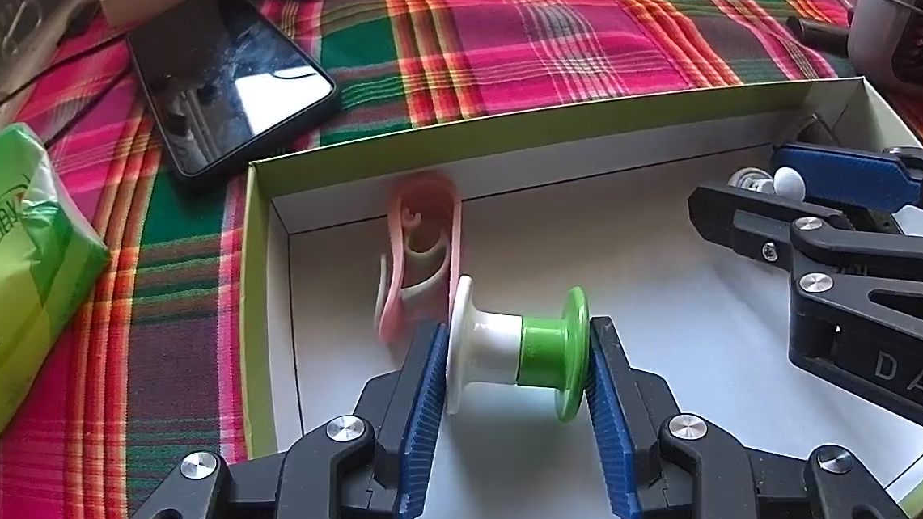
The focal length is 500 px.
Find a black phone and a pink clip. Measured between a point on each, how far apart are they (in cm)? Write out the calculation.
Black phone: pixel (229, 88), depth ≈ 18.7 cm
Pink clip: pixel (426, 205), depth ≈ 14.4 cm
Difference in the image plane ≈ 11.0 cm
Depth difference = 18.7 − 14.4 = 4.3 cm
Straight-line distance = √(difference in the image plane² + depth difference²) = √(11.0² + 4.3²) = 11.8 cm
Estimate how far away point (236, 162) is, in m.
0.168
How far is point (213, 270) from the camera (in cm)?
14.5
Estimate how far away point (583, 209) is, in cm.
16.6
